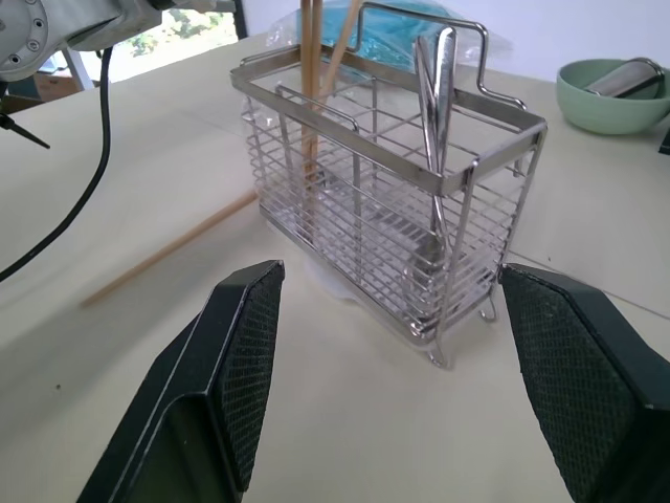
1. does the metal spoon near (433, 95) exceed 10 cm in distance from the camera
Yes
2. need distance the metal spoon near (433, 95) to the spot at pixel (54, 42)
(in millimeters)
Approx. 221 mm
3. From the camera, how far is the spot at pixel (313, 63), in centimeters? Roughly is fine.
Approx. 32 cm
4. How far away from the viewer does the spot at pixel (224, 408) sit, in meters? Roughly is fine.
Approx. 0.06 m
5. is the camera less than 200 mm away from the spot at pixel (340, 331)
No
